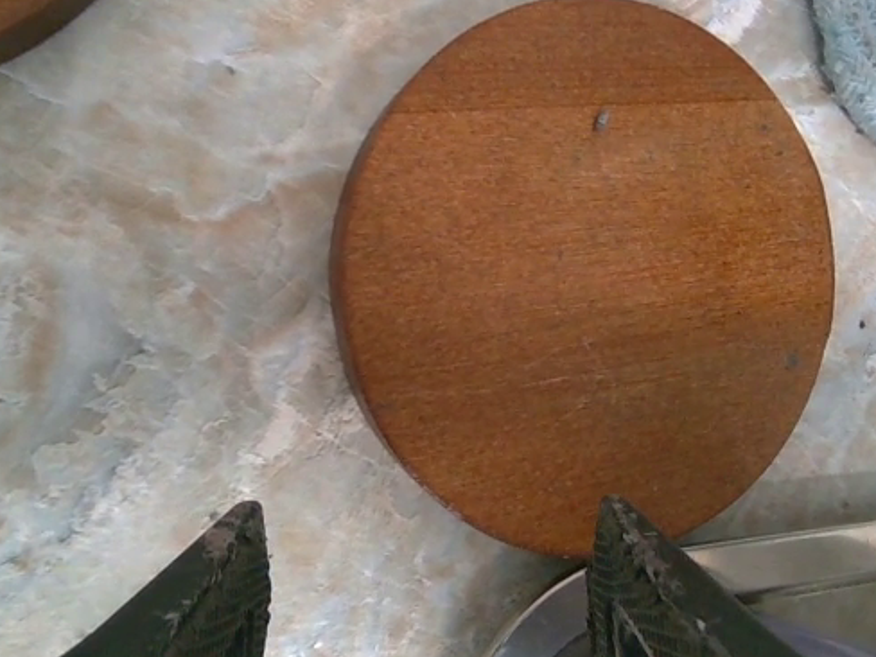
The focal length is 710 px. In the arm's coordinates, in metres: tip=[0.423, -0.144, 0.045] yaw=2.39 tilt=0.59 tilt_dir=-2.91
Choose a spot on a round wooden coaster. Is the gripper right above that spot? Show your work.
Round wooden coaster: at (584, 261)
Spot straight below the gripper: (356, 471)
Error right in the picture ≈ 0.042 m
Error up in the picture ≈ 0.039 m
Picture right, in the arm's axes = (cos(yaw), sin(yaw)) = (cos(2.39), sin(2.39)) = (-0.731, 0.683)
Picture up, in the arm's axes = (-sin(yaw), cos(yaw)) = (-0.683, -0.731)
Move = error right * picture right + error up * picture up = 0.042 * (-0.731, 0.683) + 0.039 * (-0.683, -0.731) = (-0.057, 0.000) m
New position = tip + move = (0.423, -0.144) + (-0.057, 0.000) = (0.366, -0.144) m
Distance to move = sqrt((-0.057)^2 + 0.000^2) = 0.057 m
Lined up (within 0.02 m)? 0.057 >= 0.02, so no
